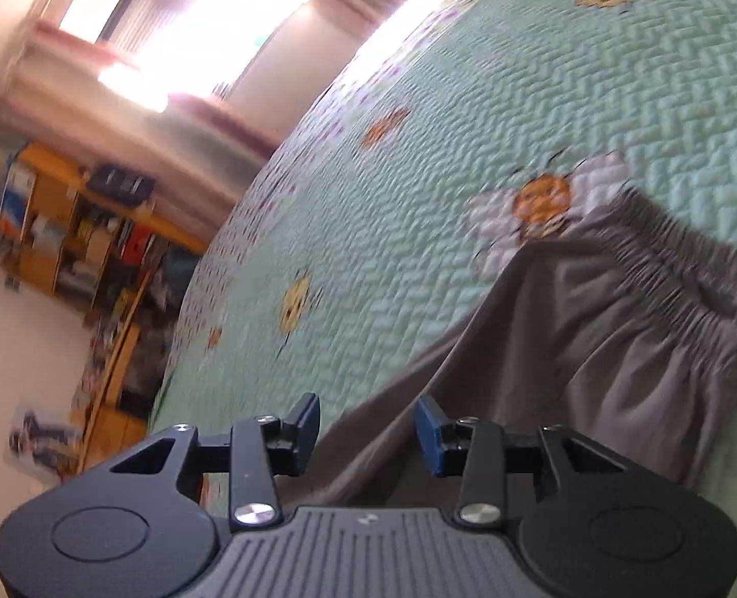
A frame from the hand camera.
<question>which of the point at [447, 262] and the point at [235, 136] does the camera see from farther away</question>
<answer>the point at [235, 136]</answer>
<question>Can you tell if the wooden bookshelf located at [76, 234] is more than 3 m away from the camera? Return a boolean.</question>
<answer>false</answer>
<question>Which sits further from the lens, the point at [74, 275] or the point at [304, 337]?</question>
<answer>The point at [74, 275], by depth.</answer>
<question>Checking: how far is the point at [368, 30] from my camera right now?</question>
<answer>Estimated at 1.77 m.</answer>
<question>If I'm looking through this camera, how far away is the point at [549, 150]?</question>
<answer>The camera is 0.26 m from the point at [549, 150].</answer>
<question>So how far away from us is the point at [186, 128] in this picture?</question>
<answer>I'd estimate 1.93 m.</answer>
